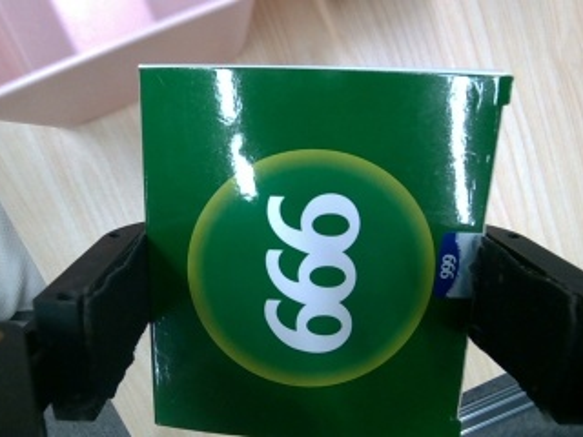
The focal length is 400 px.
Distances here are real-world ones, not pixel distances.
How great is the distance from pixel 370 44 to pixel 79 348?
27.8cm

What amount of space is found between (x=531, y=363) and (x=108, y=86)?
8.00 inches

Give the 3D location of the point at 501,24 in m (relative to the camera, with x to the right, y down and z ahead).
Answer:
(0.153, -0.142, 0.295)

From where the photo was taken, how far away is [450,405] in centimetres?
9.3

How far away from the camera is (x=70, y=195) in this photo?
0.876 feet

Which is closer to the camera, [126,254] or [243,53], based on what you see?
[126,254]

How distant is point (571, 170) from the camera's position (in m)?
0.323

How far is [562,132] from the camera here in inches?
12.45

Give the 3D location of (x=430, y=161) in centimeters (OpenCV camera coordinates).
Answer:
(2.8, -1.2, 8.2)

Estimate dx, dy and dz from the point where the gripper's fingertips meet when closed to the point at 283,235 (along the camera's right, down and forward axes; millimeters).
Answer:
(-5, -3, -27)

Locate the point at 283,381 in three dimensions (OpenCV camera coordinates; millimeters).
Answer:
(-2, 38, 92)

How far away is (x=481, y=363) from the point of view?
33.9 cm

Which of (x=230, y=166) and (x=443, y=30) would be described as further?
(x=443, y=30)

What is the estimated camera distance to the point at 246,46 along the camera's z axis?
27.0cm

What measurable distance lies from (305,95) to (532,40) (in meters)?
0.302

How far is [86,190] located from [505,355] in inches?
10.56

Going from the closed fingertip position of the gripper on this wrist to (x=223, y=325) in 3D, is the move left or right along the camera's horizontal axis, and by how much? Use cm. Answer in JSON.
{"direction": "left", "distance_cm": 1.9}

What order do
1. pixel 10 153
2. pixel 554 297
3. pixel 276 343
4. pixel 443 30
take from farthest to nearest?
pixel 443 30 > pixel 10 153 > pixel 276 343 > pixel 554 297

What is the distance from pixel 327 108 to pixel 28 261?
1.171 feet

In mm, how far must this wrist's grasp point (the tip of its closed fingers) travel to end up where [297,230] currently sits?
28

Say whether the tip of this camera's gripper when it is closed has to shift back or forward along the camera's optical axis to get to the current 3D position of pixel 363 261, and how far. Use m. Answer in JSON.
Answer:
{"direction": "back", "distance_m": 0.027}

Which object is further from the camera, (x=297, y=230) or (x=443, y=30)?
(x=443, y=30)

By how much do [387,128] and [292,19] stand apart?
22.6cm

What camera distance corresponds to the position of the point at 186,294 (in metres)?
0.089

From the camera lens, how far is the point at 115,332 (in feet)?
0.238

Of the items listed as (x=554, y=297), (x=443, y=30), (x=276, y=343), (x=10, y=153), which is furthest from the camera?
(x=443, y=30)

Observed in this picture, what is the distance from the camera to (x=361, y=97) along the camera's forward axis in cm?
7.9
